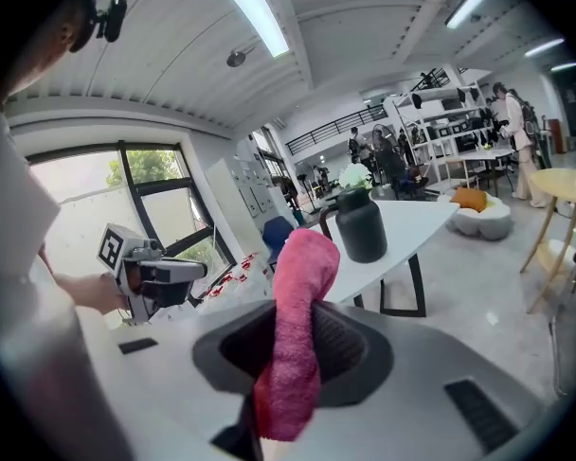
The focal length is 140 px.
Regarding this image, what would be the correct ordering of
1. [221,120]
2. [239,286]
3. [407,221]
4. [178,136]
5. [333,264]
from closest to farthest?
[333,264], [407,221], [239,286], [178,136], [221,120]

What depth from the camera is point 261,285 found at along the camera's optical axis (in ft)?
4.915

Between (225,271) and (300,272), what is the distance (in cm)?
228.8

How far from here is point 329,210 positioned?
1.313 feet

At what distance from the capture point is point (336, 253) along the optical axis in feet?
0.424

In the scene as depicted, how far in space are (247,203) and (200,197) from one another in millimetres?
830

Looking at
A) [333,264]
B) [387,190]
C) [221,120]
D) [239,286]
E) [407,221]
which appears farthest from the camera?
[387,190]

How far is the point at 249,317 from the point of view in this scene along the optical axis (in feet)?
0.237

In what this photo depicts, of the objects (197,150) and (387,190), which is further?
(387,190)

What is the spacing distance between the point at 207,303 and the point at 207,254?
883 millimetres

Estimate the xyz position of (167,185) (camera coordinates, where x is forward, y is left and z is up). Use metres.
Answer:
(1.569, 1.649, 0.608)

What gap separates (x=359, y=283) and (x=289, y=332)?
1.056 ft

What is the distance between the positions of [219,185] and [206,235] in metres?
0.759

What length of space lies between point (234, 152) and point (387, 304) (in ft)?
11.373

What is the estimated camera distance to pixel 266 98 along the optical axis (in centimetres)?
210.2

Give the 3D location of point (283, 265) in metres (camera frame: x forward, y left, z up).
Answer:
(0.117, 0.004, -0.029)

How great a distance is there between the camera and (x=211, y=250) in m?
2.125

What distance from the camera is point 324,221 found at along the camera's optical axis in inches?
16.05

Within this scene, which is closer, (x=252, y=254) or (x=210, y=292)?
(x=210, y=292)

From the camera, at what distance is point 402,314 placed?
740 mm

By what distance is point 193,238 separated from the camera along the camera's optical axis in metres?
1.763

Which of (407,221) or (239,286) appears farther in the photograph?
(239,286)

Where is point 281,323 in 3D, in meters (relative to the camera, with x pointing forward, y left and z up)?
(0.089, 0.005, -0.065)
